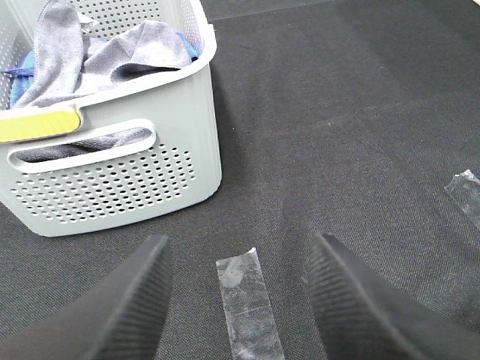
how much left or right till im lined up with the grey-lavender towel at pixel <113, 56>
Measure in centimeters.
15.9 centimeters left

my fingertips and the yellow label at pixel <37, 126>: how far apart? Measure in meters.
about 0.224 meters

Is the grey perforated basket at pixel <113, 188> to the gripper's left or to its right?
left

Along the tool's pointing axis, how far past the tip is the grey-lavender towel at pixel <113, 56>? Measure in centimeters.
about 41.0 centimeters

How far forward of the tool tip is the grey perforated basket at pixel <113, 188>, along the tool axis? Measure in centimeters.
about 23.3 centimeters

